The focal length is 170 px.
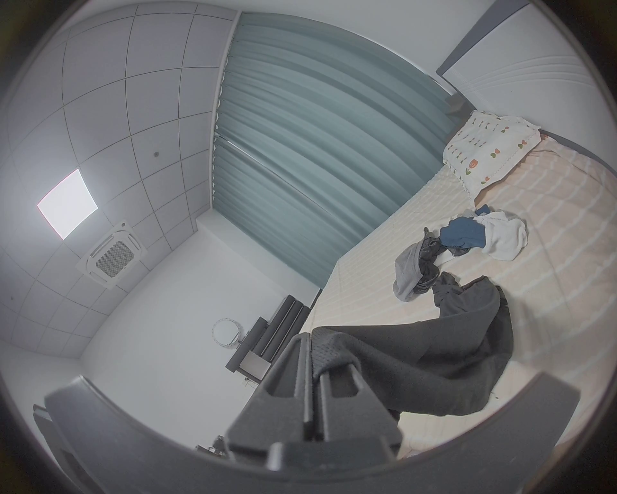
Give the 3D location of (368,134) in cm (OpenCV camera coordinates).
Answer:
(54.2, -100.3, 126.1)

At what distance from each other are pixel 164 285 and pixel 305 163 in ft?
10.553

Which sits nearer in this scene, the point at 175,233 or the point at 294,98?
the point at 294,98

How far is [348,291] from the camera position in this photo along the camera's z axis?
1151mm

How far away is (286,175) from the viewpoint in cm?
194.2

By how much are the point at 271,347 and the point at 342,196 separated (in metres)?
2.494

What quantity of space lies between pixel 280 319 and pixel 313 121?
2.876 meters

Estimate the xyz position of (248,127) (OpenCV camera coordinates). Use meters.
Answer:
(-0.719, -1.453, 1.695)

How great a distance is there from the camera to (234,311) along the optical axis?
9.182 ft

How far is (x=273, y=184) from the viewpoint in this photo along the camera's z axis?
212.5 cm

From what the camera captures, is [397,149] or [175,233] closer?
[397,149]

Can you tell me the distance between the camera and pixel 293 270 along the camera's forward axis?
3.309m

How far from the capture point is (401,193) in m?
1.459

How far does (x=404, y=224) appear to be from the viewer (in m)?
1.028

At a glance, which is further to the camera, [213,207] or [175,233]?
[213,207]

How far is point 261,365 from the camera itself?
2396 millimetres

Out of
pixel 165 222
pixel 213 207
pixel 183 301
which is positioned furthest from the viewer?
pixel 213 207

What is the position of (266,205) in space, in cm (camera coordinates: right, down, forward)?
(-63.1, -62.7, 244.5)

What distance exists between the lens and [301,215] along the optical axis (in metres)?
2.260

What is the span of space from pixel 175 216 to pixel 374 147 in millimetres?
3076

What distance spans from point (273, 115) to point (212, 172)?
1.653 meters

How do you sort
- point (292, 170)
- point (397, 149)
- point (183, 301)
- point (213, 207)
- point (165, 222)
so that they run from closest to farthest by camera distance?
point (397, 149) → point (292, 170) → point (165, 222) → point (183, 301) → point (213, 207)

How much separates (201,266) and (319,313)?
2.695 meters
